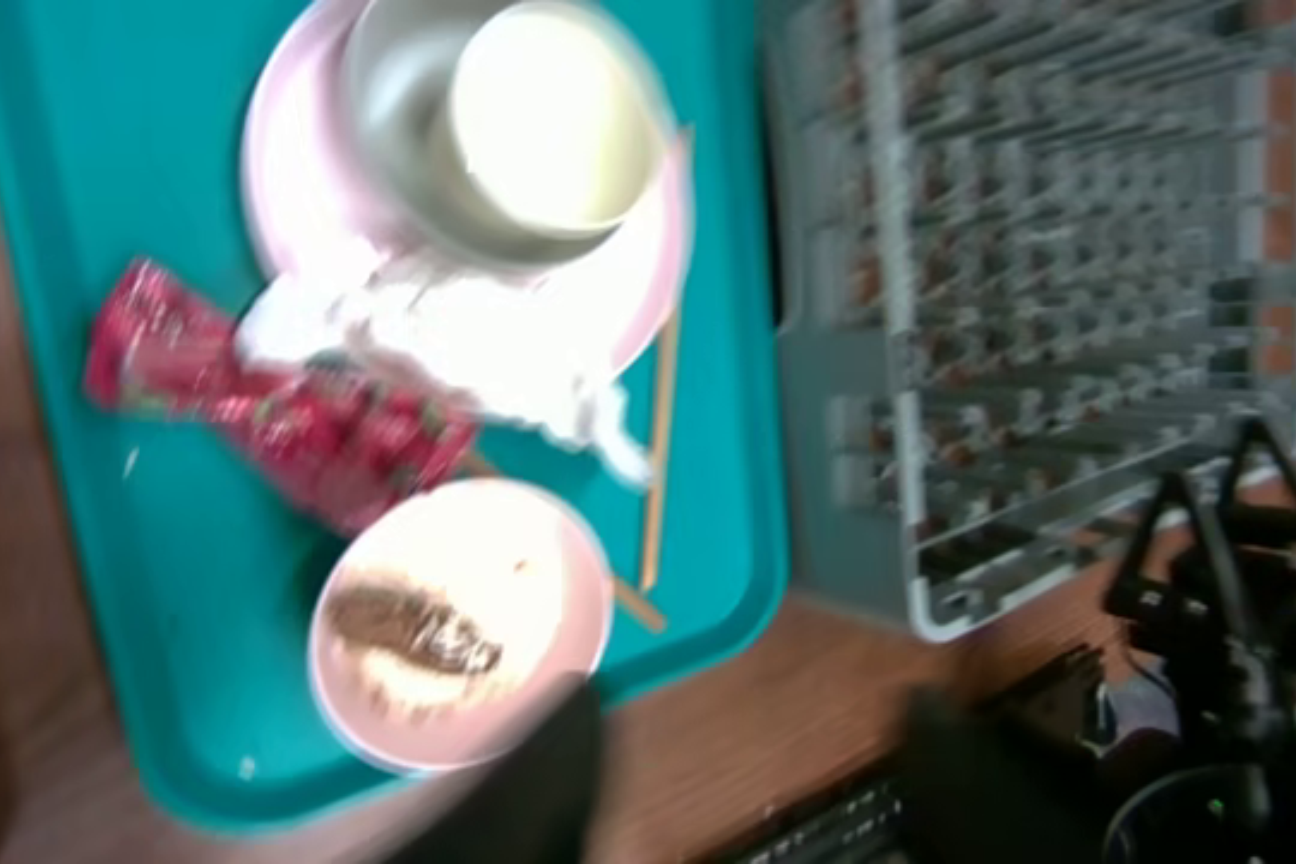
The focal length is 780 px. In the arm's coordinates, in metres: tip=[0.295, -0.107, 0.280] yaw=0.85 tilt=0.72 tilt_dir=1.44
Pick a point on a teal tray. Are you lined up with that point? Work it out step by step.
Teal tray: pixel (116, 75)
Where the gripper would land, going straight down: (377, 480)
Offset right in the image ≈ -0.072 m
Offset up in the image ≈ 0.143 m
Image right, in the arm's axes = (cos(yaw), sin(yaw)) = (cos(0.85), sin(0.85)) = (0.660, 0.751)
Image up, in the arm's axes = (-sin(yaw), cos(yaw)) = (-0.751, 0.660)
Move = offset right × image right + offset up × image up = -0.072 × (0.660, 0.751) + 0.143 × (-0.751, 0.660) = (-0.155, 0.040) m
Goal = tip + move = (0.295, -0.107) + (-0.155, 0.040) = (0.140, -0.067) m
Distance to move = √((-0.155)² + 0.040²) = 0.160 m
Lined up (within 0.02 m)? 0.160 ≥ 0.02, so no
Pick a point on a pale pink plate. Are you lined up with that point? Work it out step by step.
Pale pink plate: pixel (478, 519)
Where the gripper would land, going straight down: (377, 480)
Offset right in the image ≈ 0.049 m
Offset up in the image ≈ -0.027 m
Image right, in the arm's axes = (cos(yaw), sin(yaw)) = (cos(0.85), sin(0.85)) = (0.660, 0.751)
Image up, in the arm's axes = (-sin(yaw), cos(yaw)) = (-0.751, 0.660)
Move = offset right × image right + offset up × image up = 0.049 × (0.660, 0.751) + (-0.027) × (-0.751, 0.660) = (0.053, 0.019) m
Goal = tip + move = (0.295, -0.107) + (0.053, 0.019) = (0.348, -0.088) m
Distance to move = √(0.053² + 0.019²) = 0.056 m
Lined up (within 0.02 m)? 0.056 ≥ 0.02, so no
